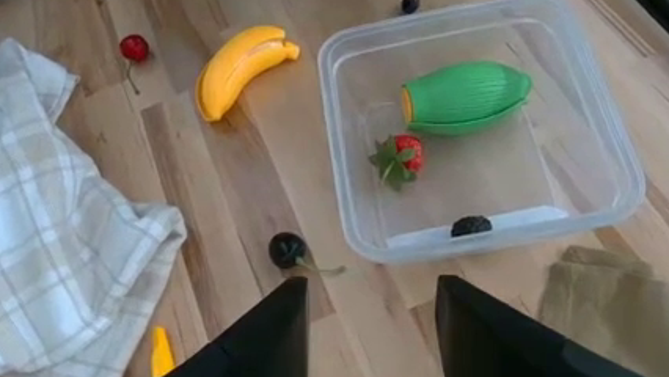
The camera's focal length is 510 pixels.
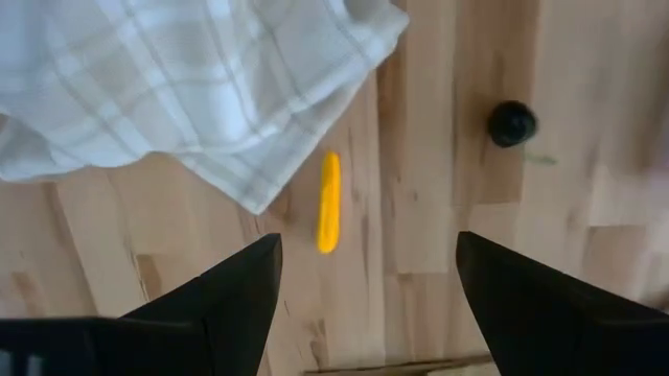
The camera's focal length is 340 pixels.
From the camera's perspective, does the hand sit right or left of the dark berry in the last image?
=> Left
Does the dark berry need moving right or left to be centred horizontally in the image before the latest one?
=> Left
